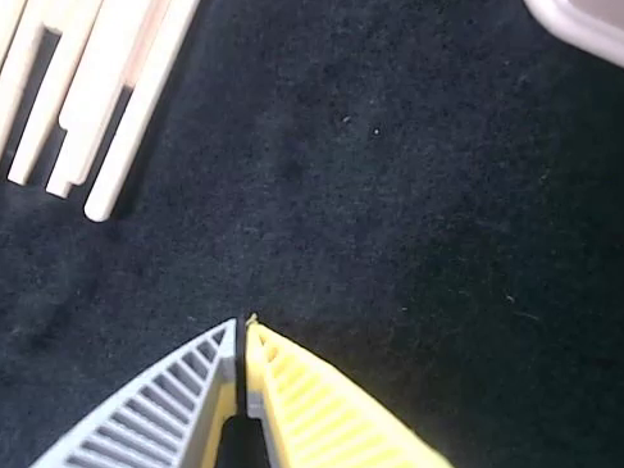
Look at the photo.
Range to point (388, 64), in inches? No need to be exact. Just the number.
6

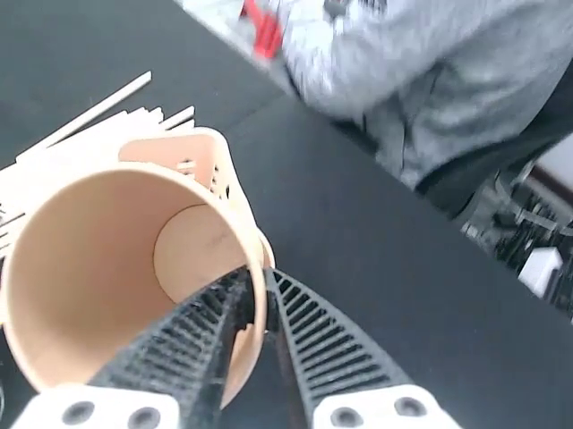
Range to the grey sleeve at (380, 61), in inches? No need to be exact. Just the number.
18

